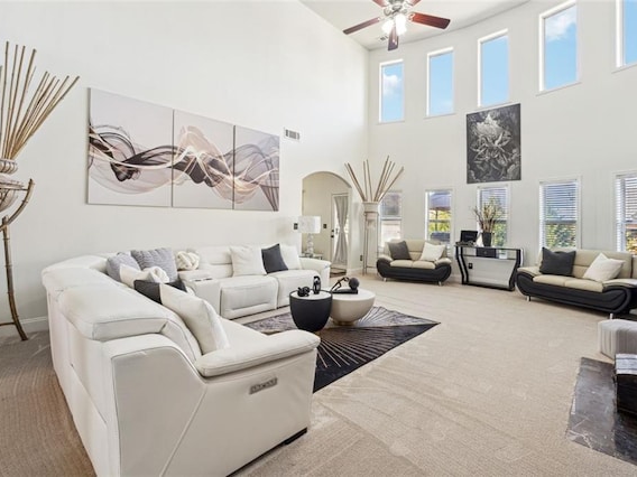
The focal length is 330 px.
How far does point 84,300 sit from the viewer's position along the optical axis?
1.48m

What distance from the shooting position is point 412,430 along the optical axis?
195 centimetres

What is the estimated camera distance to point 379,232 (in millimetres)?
8376

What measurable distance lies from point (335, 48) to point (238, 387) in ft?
25.5

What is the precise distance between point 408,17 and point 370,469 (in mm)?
4720

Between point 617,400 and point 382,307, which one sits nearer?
point 617,400

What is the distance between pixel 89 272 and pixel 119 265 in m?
1.04

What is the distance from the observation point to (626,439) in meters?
1.84

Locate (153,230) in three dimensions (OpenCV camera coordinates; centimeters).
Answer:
(-225, -11, 467)

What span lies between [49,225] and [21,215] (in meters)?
0.25

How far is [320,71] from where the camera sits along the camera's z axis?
7115mm

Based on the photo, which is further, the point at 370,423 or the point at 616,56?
the point at 616,56

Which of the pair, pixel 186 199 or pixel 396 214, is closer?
pixel 186 199

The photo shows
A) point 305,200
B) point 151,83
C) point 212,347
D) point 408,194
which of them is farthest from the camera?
point 305,200

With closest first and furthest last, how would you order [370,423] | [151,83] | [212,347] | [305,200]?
[212,347] < [370,423] < [151,83] < [305,200]

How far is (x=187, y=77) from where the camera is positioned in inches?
195

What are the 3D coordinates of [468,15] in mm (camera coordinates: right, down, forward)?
(3085, -4598, 6723)

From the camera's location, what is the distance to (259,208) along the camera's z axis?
5916 millimetres

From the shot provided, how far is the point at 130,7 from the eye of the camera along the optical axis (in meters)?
4.39

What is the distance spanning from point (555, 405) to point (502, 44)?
7.17 m

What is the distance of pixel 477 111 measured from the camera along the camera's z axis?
697 cm

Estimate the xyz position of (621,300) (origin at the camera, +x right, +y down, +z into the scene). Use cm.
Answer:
(389, 80, 410)

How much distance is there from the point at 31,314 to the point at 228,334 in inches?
117
